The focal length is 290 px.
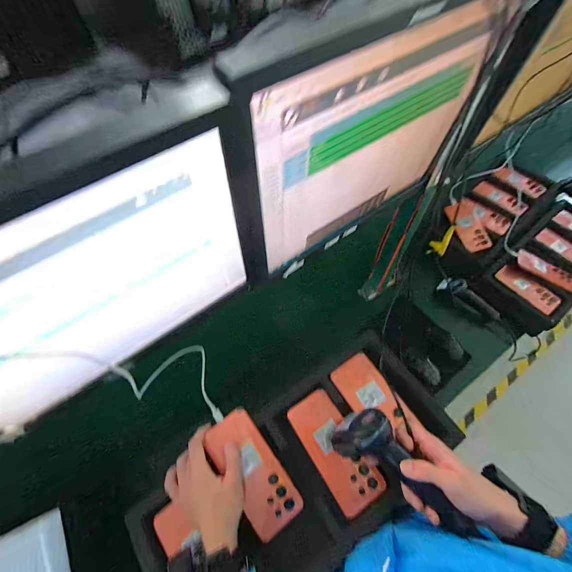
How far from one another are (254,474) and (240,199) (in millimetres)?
407

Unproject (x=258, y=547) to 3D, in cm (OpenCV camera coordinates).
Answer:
(-3.9, 36.6, 40.1)

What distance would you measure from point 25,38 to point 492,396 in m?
1.788

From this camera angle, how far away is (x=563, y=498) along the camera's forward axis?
1.131 meters

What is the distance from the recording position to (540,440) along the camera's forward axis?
3.999 feet

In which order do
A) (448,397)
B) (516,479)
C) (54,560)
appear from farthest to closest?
(516,479) → (448,397) → (54,560)

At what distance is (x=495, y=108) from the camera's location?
1.574 ft

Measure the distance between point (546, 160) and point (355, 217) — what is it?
1.357 m

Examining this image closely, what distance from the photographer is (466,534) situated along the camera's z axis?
12.73 inches

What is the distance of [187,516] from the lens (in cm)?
41.0

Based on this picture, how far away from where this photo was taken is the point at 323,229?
1.466 ft

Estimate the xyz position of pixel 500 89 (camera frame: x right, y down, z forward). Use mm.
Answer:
(337, -308, 450)

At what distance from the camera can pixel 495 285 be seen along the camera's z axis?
2.818ft

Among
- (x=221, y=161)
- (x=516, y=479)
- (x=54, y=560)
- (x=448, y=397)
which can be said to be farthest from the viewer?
(x=516, y=479)

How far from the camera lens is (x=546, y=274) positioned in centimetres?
85.5

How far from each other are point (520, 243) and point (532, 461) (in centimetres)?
98.3

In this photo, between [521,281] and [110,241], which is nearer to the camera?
[110,241]

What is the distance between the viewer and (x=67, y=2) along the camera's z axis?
0.939 ft

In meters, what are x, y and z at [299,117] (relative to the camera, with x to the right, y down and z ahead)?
(0.011, -0.143, 0.244)

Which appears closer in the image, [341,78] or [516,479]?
[341,78]

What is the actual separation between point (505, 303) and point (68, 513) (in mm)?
1161

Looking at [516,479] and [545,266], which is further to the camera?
[516,479]

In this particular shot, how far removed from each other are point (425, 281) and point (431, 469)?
610 millimetres
